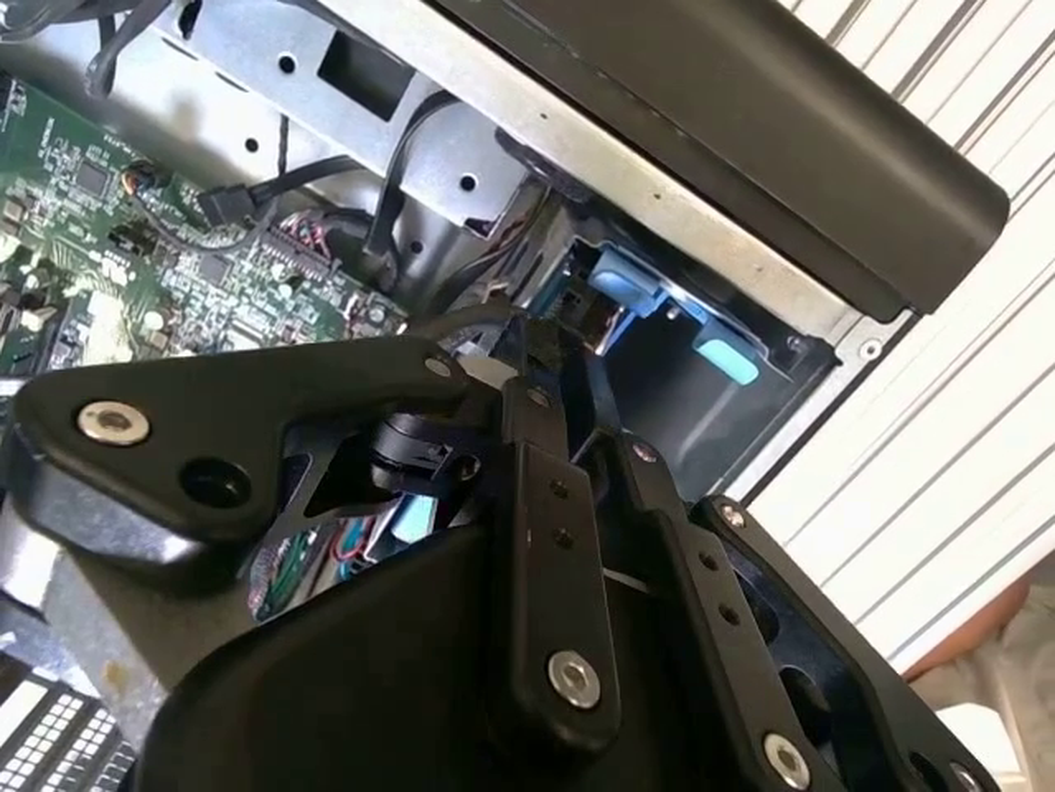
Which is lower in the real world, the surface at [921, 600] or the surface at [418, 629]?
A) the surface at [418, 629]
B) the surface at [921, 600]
B) the surface at [921, 600]
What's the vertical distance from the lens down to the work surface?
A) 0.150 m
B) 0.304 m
B) 0.304 m
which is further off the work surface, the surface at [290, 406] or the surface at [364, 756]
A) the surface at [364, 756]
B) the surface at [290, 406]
A) the surface at [364, 756]
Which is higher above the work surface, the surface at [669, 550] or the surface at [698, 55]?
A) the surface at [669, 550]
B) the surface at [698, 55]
A) the surface at [669, 550]
